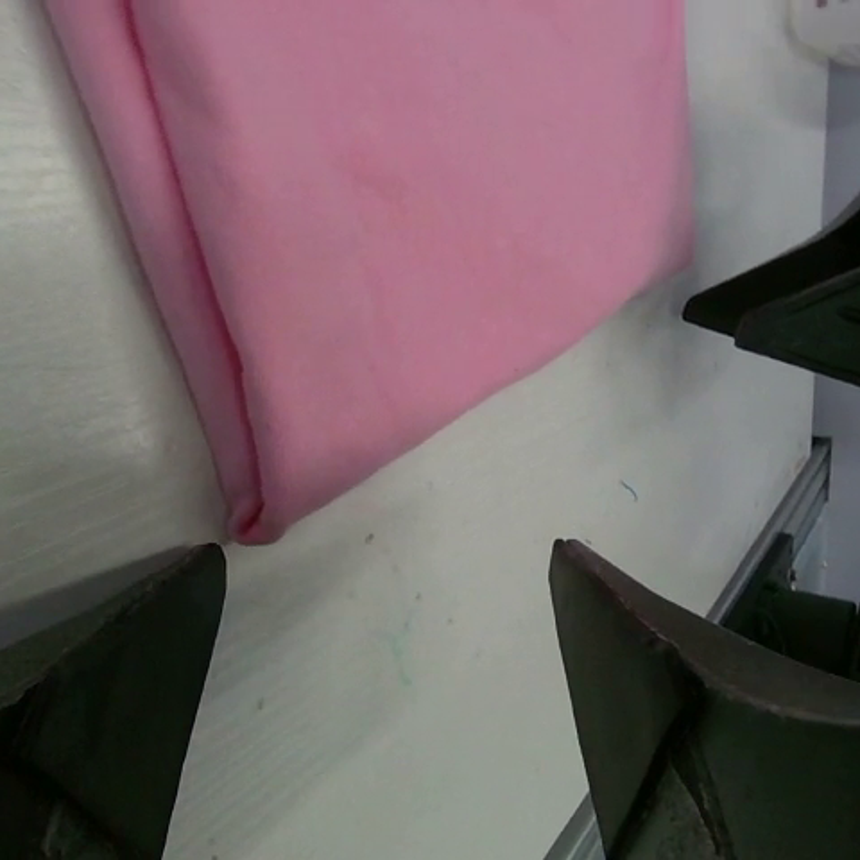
the pink cloth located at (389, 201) approach depth from the fingertips:
6.7 cm
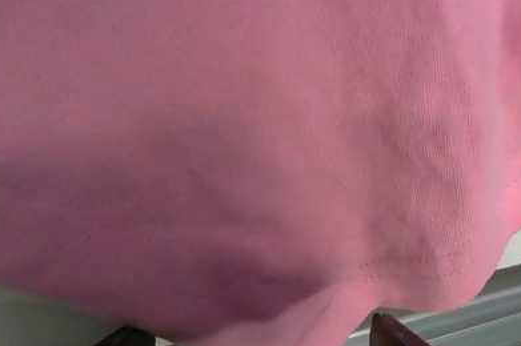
the pink cloth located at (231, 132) approach depth from the fingertips:
1.9 cm
